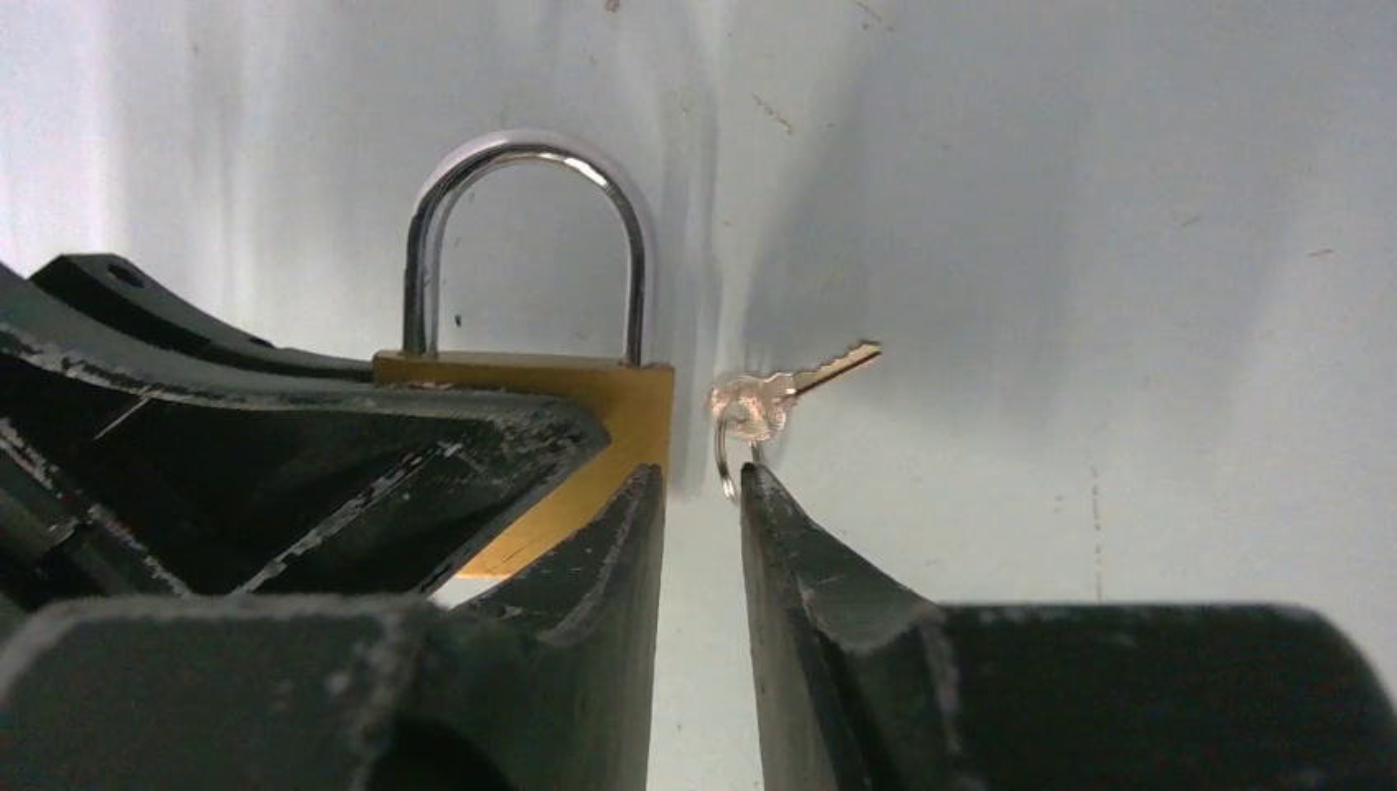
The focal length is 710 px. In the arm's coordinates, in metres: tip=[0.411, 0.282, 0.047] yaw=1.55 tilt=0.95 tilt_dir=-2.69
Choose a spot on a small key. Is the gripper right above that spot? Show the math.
Small key: at (796, 388)
Where the gripper would land: (765, 461)
Error right in the image: about 0.009 m
Error up in the image: about 0.018 m
Image right, in the arm's axes = (cos(yaw), sin(yaw)) = (cos(1.55), sin(1.55)) = (0.021, 1.000)
Image up, in the arm's axes = (-sin(yaw), cos(yaw)) = (-1.000, 0.021)
Move = error right * image right + error up * image up = 0.009 * (0.021, 1.000) + 0.018 * (-1.000, 0.021) = (-0.018, 0.009) m
Goal = tip + move = (0.411, 0.282) + (-0.018, 0.009) = (0.393, 0.291) m
Length of the move = sqrt((-0.018)^2 + 0.009^2) = 0.02012 m
Lined up (within 0.02 m)? 0.02012 >= 0.02, so no
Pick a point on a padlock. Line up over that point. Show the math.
Padlock: at (635, 404)
Where the gripper would land: (765, 461)
Error right in the image: about -0.021 m
Error up in the image: about 0.015 m
Image right, in the arm's axes = (cos(yaw), sin(yaw)) = (cos(1.55), sin(1.55)) = (0.021, 1.000)
Image up, in the arm's axes = (-sin(yaw), cos(yaw)) = (-1.000, 0.021)
Move = error right * image right + error up * image up = -0.021 * (0.021, 1.000) + 0.015 * (-1.000, 0.021) = (-0.015, -0.021) m
Goal = tip + move = (0.411, 0.282) + (-0.015, -0.021) = (0.396, 0.261) m
Length of the move = sqrt((-0.015)^2 + (-0.021)^2) = 0.026 m
Already lined up (within 0.02 m)? 0.026 >= 0.02, so no
